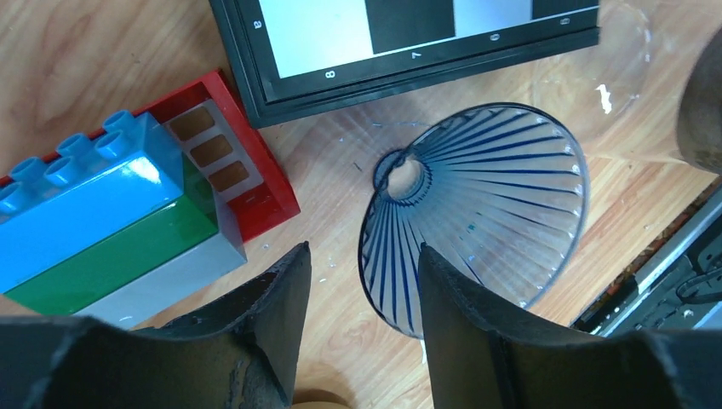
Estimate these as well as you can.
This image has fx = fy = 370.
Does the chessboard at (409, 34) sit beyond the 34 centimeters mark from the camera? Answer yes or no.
No.
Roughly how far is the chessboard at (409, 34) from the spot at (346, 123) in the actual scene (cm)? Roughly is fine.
6 centimeters.
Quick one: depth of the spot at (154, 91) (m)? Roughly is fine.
0.15 meters.
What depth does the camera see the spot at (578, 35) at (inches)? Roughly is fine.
6 inches.
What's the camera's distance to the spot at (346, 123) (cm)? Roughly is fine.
18 centimeters.
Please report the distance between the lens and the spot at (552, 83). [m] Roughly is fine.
0.21 meters.
